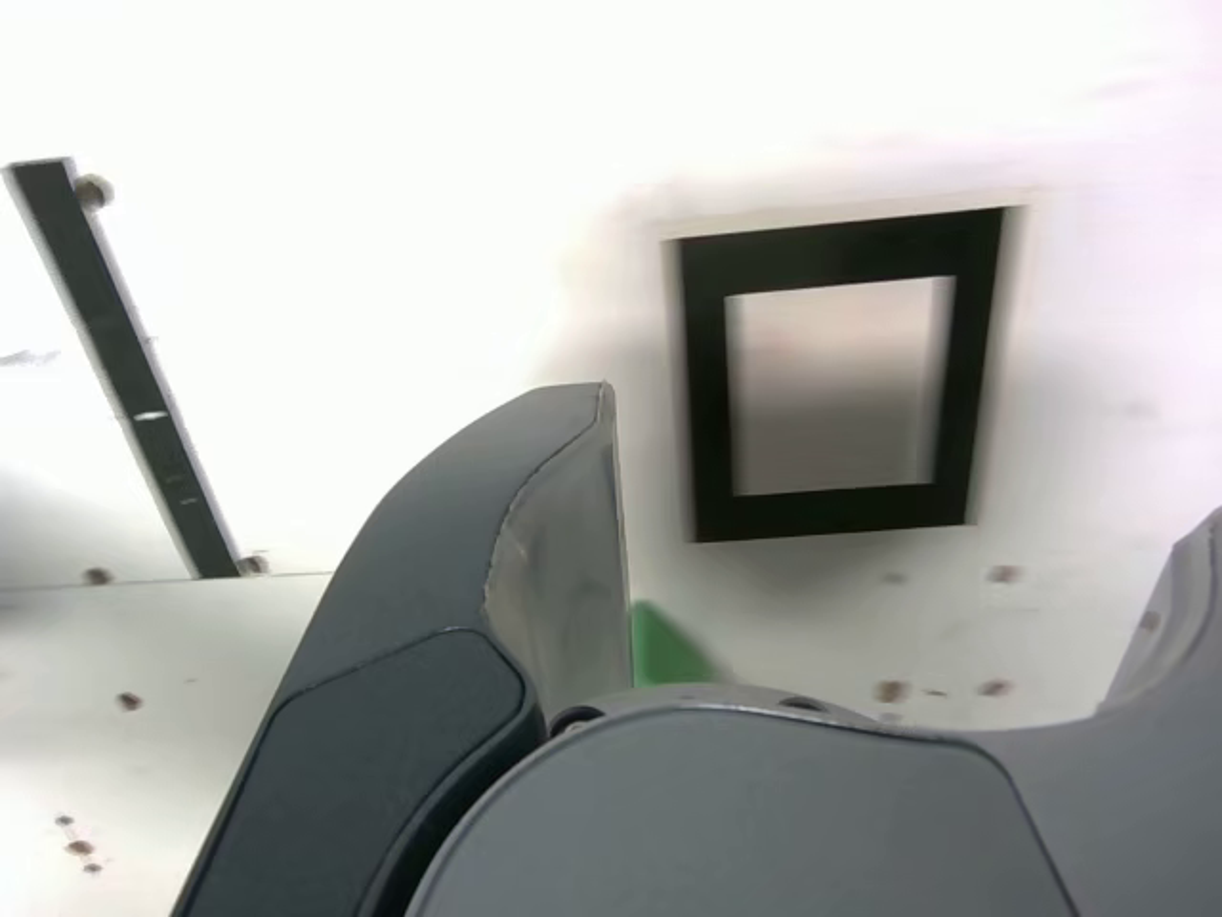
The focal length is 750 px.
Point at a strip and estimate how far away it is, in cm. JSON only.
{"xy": [125, 375], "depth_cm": 24.5}
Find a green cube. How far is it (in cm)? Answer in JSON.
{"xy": [667, 646], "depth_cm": 28.4}
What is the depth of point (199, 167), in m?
0.213
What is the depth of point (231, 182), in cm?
21.5
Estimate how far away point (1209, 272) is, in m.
0.214
